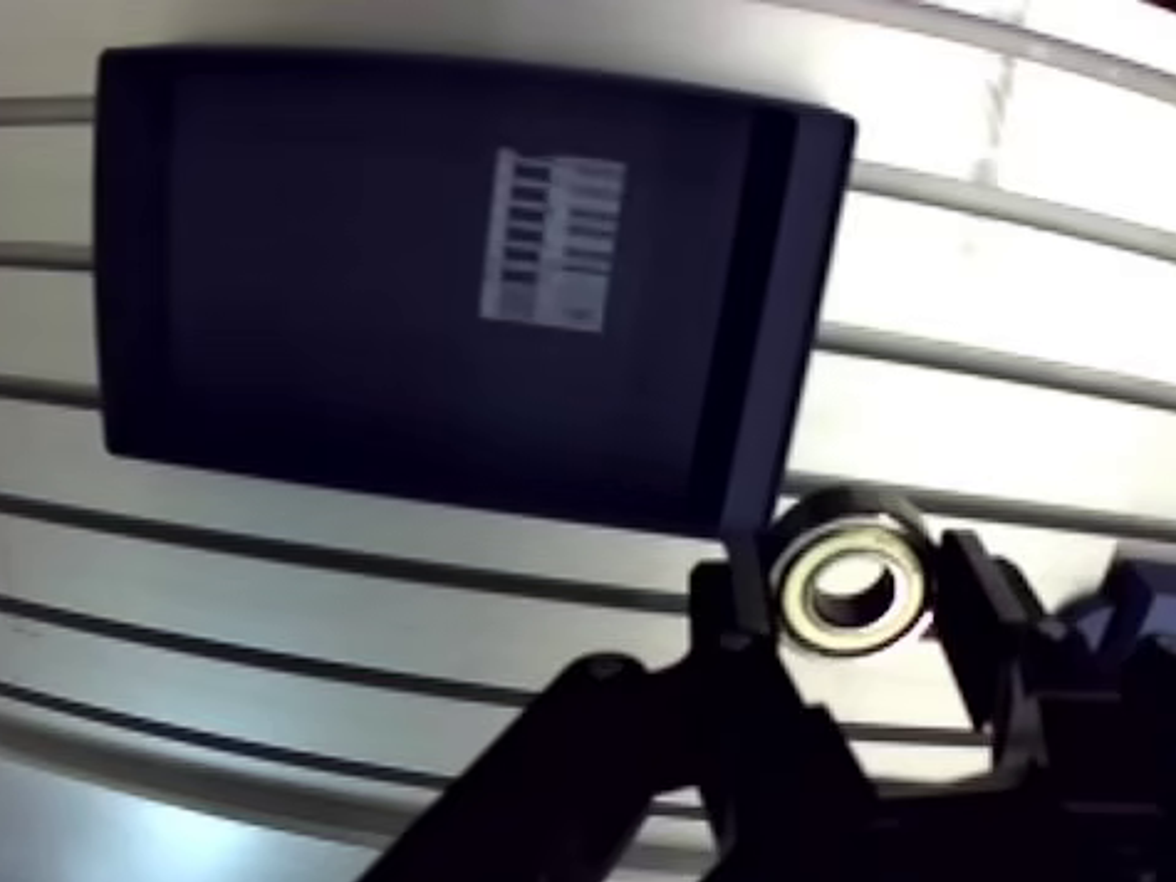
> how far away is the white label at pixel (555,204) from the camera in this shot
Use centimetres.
It's about 25.7 cm away.
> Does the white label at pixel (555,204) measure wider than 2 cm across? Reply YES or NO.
YES
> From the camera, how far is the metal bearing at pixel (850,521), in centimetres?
The depth is 17.1 cm.
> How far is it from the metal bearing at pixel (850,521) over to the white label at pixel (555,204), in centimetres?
Straight line: 13.7 cm.
